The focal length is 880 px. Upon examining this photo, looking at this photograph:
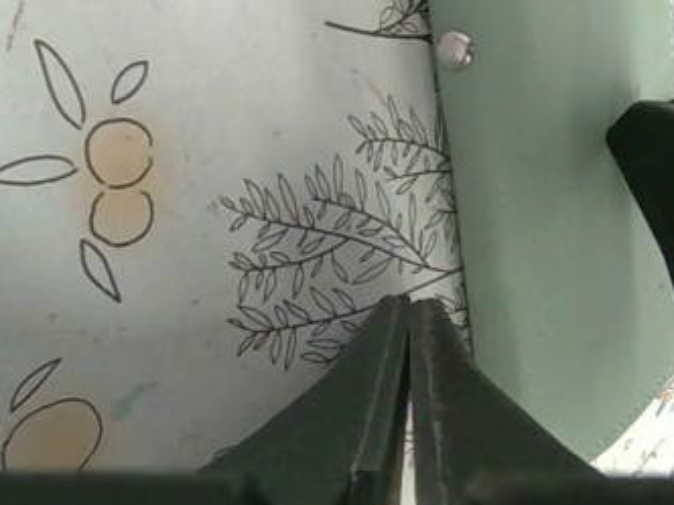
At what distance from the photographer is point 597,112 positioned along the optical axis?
0.167 meters

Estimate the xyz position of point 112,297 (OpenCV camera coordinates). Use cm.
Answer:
(-2.8, 0.5, 11.4)

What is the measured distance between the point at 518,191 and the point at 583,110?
0.076ft

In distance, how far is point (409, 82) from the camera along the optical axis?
5.85 inches

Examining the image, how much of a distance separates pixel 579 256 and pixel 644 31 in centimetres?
5.0

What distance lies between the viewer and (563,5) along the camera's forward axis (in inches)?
6.09

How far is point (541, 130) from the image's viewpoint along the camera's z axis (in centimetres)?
15.6

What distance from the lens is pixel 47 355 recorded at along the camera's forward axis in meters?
0.109

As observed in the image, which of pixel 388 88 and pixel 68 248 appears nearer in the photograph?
pixel 68 248

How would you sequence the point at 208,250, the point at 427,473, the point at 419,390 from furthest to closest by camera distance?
the point at 208,250
the point at 419,390
the point at 427,473

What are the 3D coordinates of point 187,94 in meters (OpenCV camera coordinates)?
(-0.020, -0.021, 0.118)

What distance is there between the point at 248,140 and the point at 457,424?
55 mm

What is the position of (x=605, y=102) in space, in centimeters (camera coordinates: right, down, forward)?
(5.4, -3.0, 16.8)

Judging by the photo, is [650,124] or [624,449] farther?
[624,449]

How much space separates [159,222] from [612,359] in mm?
111

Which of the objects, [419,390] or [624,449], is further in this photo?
[624,449]

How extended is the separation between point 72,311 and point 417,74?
7.2 centimetres

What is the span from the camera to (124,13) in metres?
0.110

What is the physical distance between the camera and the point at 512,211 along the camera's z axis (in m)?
0.157

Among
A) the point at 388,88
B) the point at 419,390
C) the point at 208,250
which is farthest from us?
the point at 388,88

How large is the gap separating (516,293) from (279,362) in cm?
5.0

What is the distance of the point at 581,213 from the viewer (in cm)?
16.9

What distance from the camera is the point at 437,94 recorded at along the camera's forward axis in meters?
0.154
